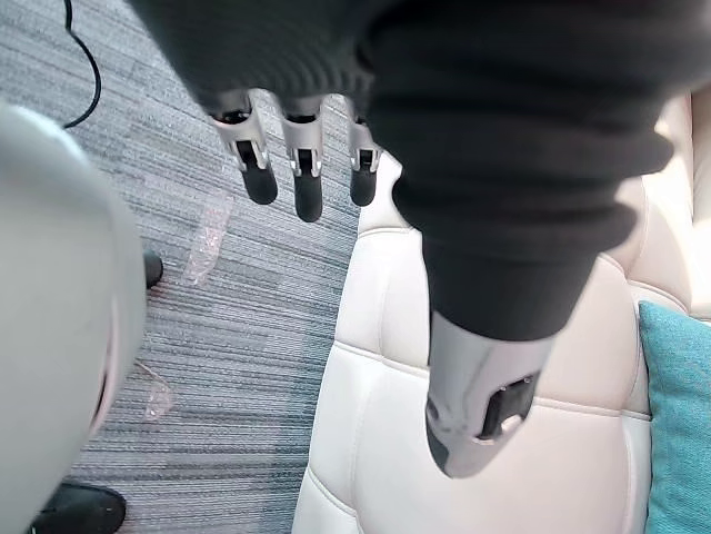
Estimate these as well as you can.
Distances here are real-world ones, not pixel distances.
The spot at (x=243, y=105) and the spot at (x=558, y=348): distance?
That's roughly 14.3 inches.
What is the distance between the camera and the spot at (x=147, y=510)?
The depth is 19.8 inches.
Distance from the spot at (x=257, y=76) to the spot at (x=147, y=510)?
Roughly 25.9 inches.
Relative to the spot at (x=558, y=348), how far back does the spot at (x=146, y=218) sit?
That's about 7.2 inches.
Need depth of the spot at (x=257, y=76) from the camera.
It's about 2.7 inches away.
What is the true 3D distance from the spot at (x=660, y=465) to the spot at (x=146, y=218)?
My estimate is 31.4 inches.
camera to the spot at (x=660, y=465) distance pls
I'd say 16.5 inches.
Identify whichever of the spot at (x=174, y=480) and the spot at (x=243, y=105) lies farther from the camera.
The spot at (x=174, y=480), it's more distant.
